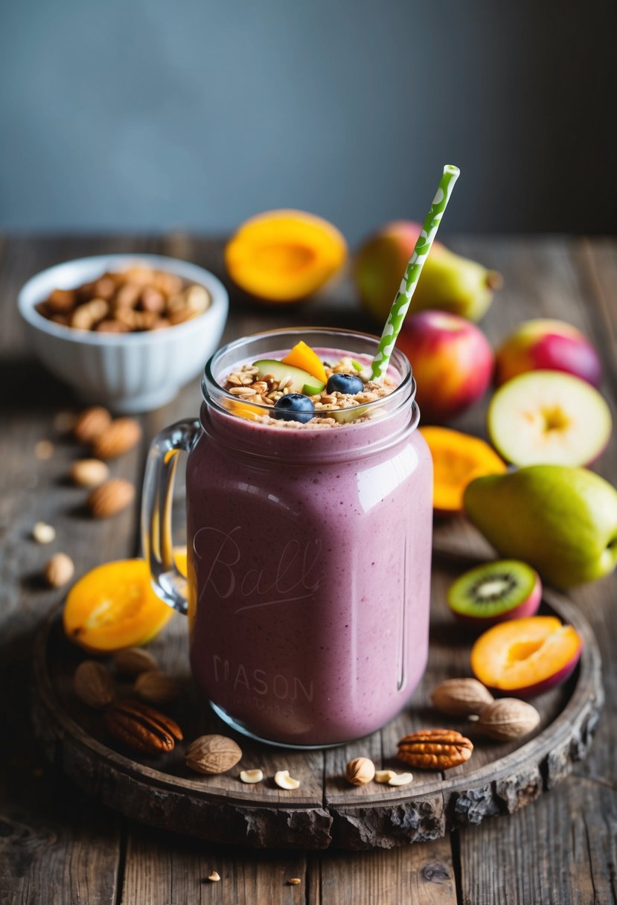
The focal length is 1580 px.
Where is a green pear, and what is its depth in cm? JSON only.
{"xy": [433, 280], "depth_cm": 95.3}
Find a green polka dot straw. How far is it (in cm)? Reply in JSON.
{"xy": [412, 272], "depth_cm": 61.7}
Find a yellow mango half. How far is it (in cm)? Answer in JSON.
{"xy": [284, 255], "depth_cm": 101.9}
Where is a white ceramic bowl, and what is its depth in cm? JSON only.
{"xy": [124, 354], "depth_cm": 85.9}
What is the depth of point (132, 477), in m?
0.839
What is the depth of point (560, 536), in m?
0.730
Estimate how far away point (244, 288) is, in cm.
99.2
